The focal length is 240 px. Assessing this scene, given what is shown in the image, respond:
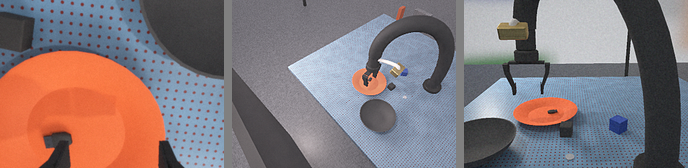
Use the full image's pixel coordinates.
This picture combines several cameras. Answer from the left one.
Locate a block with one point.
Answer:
[10, 31]

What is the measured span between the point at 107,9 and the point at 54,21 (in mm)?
51

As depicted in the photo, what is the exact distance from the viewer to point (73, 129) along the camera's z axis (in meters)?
0.260

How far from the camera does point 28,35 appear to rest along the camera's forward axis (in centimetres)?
21.9

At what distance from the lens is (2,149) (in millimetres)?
257

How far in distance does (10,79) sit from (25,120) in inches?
2.03

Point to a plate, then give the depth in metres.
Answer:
(79, 109), 0.252 metres

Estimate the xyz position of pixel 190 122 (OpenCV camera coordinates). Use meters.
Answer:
(0.084, 0.041, 0.258)

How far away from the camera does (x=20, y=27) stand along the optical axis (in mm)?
203

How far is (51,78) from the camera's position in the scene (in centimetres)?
23.6

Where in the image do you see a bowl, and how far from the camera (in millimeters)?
[209,14], 219 millimeters

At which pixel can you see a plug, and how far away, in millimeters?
(55,138), 255 millimeters

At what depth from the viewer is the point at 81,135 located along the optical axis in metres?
0.261

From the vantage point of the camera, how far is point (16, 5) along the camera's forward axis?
225mm

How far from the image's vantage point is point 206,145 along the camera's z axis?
0.872ft

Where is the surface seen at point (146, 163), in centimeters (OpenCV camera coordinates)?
(3.6, 8.4, 25.7)
